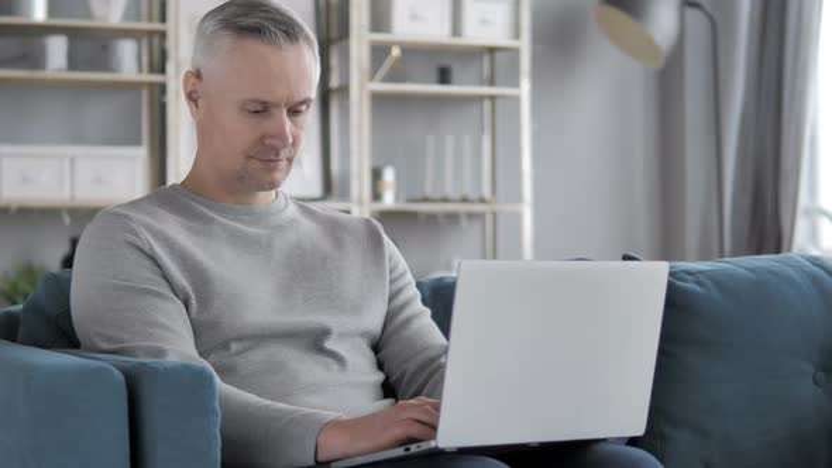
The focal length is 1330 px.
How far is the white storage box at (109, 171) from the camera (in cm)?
444.9
